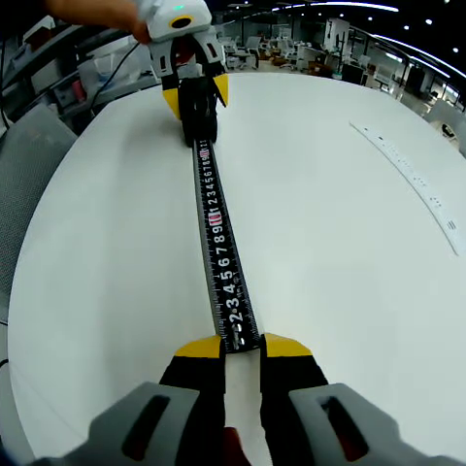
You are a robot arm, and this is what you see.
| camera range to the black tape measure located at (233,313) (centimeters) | 12.2 |
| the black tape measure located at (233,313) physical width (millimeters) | 23 |
